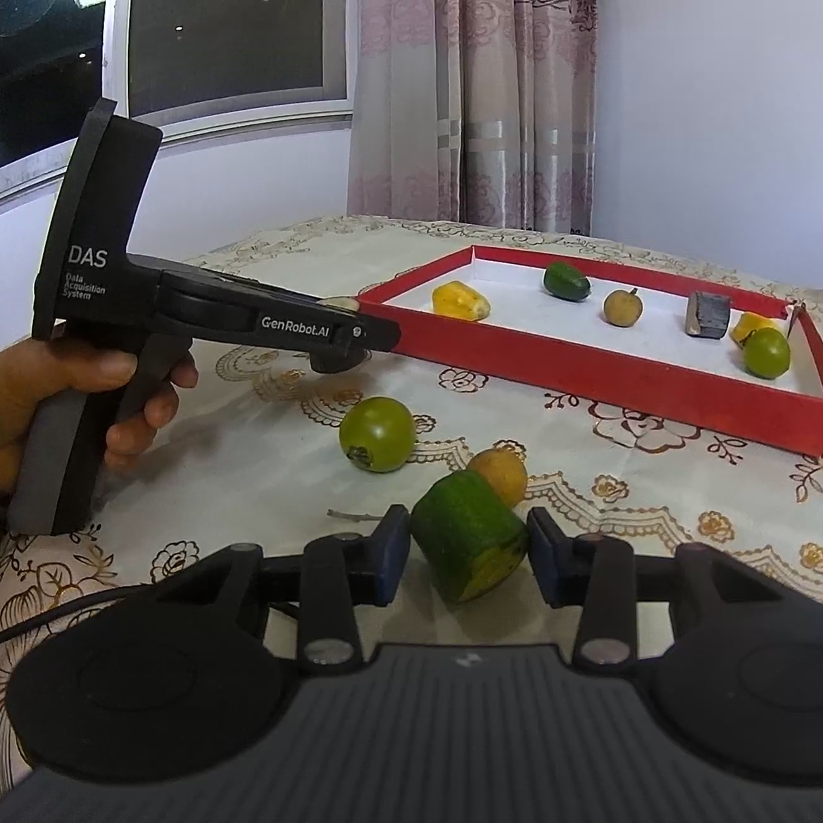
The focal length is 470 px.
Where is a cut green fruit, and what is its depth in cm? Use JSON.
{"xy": [472, 541], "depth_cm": 12.3}
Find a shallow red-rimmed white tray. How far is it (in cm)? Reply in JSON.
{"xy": [535, 338], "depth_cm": 26.0}
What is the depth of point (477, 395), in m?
0.277
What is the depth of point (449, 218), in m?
0.973
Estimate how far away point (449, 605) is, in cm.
15.5
